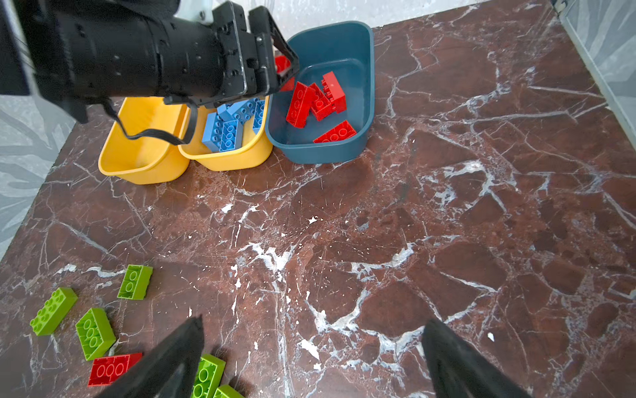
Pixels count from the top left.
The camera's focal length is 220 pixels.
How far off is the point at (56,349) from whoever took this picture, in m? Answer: Maybe 0.372 metres.
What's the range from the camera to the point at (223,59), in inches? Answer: Close to 8.0 inches.
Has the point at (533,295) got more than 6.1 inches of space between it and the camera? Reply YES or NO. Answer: YES
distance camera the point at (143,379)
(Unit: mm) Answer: The point at (143,379) sits about 63 millimetres away.
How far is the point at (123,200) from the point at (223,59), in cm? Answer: 42.1 centimetres or so.
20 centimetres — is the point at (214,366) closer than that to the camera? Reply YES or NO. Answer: NO
